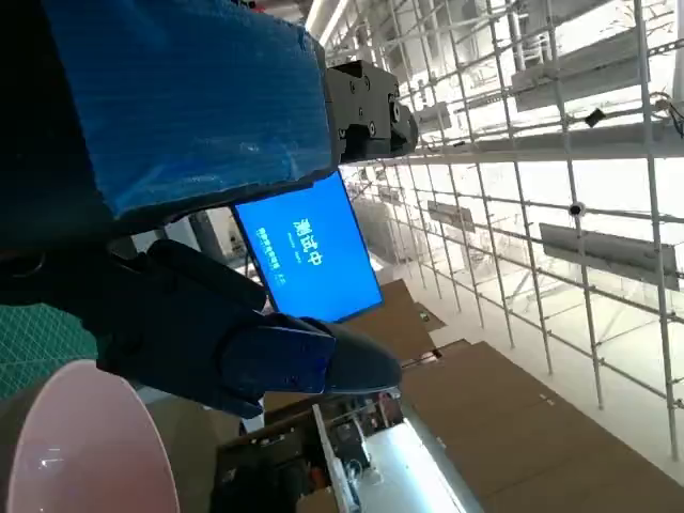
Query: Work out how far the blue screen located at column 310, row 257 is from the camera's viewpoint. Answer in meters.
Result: ~1.25 metres
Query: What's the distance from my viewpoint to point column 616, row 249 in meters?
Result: ~3.12 metres
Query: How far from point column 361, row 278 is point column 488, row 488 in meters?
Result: ~1.92 metres
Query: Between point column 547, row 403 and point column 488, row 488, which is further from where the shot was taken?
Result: point column 547, row 403
